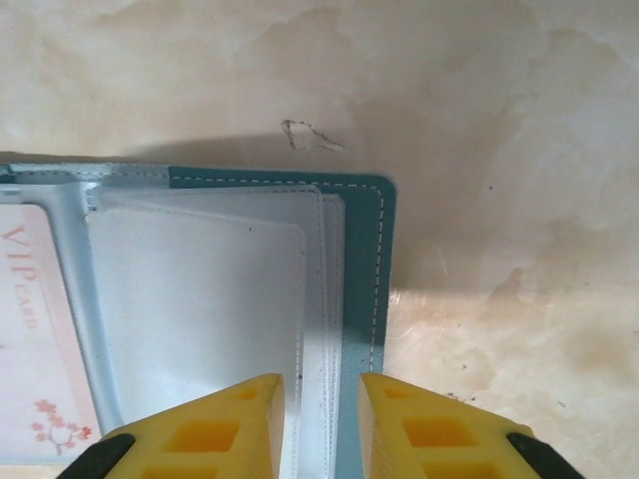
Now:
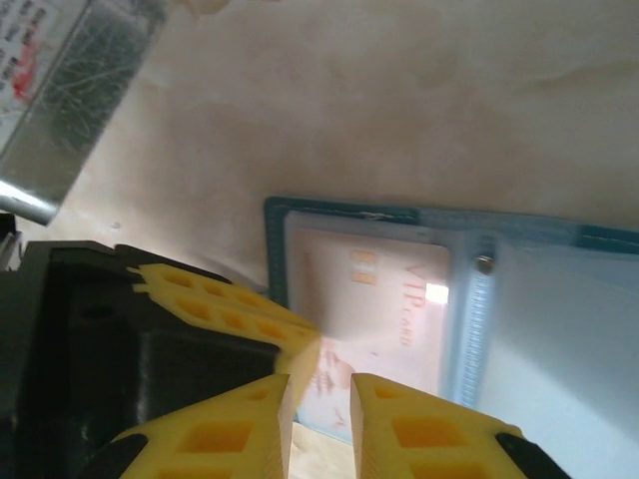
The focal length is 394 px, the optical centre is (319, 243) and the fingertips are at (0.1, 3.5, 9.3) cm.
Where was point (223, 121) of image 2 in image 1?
out of view
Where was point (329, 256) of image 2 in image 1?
out of view
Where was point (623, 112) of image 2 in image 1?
[184, 52]
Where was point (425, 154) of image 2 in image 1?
[4, 98]
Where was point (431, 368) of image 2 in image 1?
[70, 347]
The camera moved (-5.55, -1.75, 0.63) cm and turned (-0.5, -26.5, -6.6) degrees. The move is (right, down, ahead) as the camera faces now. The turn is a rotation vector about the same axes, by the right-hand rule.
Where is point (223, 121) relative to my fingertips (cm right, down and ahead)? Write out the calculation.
Match in image 1: out of view, so can't triangulate
Depth by eye ≈ 14.7 cm
Right of the camera = (x − centre x) × depth ÷ focal length = (223 − 319) × 14.7 ÷ 394 = -3.6 cm
Down from the camera = (y − centre y) × depth ÷ focal length = (121 − 243) × 14.7 ÷ 394 = -4.6 cm
From the fingertips = (right, down, depth) − fingertips = (-3.6, -4.6, 14.7) − (0.1, 3.5, 9.3) = (-3.7, -8.1, 5.4) cm
Between the fingers? no
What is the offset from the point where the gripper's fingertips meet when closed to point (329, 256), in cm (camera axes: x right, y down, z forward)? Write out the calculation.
Match in image 1: out of view, so can't triangulate
Depth by eye ≈ 13.6 cm
Right of the camera = (x − centre x) × depth ÷ focal length = (329 − 319) × 13.6 ÷ 394 = 0.3 cm
Down from the camera = (y − centre y) × depth ÷ focal length = (256 − 243) × 13.6 ÷ 394 = 0.4 cm
From the fingertips = (right, down, depth) − fingertips = (0.3, 0.4, 13.6) − (0.1, 3.5, 9.3) = (0.2, -3.1, 4.3) cm
Between the fingers? no
